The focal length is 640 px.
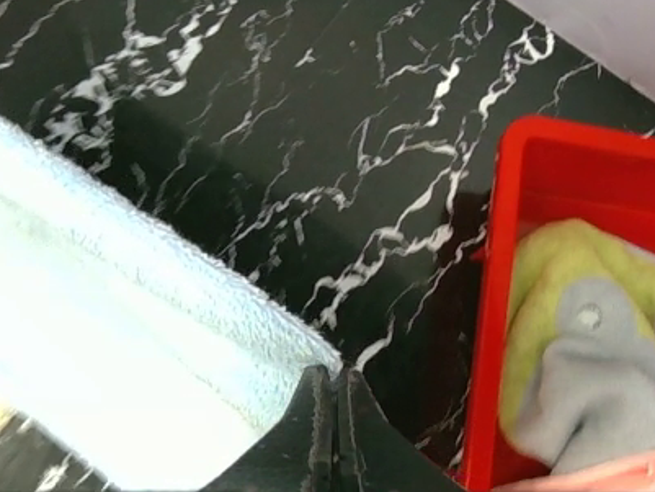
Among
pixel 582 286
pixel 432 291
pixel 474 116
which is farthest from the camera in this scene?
pixel 474 116

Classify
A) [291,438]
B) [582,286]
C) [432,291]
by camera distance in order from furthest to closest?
1. [432,291]
2. [582,286]
3. [291,438]

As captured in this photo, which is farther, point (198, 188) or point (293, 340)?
point (198, 188)

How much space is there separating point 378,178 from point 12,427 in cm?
29.0

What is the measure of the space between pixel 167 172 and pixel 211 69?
0.081 m

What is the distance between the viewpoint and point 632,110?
1.572ft

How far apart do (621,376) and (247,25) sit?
1.129ft

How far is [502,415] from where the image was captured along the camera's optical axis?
0.385m

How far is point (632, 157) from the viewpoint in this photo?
0.388m

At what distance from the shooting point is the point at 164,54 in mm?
465

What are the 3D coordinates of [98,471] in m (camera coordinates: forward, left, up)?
(0.392, 0.143, -0.141)

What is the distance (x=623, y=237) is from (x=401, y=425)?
0.676ft

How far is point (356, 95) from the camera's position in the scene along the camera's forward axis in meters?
0.467

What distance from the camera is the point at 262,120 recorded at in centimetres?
45.8

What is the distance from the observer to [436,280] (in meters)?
0.439

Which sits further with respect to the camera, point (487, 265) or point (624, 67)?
point (624, 67)

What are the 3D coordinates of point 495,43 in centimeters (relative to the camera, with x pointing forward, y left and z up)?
(48.4, -12.5, 15.0)

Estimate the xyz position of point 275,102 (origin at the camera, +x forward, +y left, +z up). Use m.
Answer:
(0.462, 0.037, 0.101)

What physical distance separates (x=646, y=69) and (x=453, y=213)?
176 mm

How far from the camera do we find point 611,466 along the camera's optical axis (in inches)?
13.82

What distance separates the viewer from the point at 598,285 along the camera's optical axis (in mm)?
385

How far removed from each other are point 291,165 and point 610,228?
0.229 meters
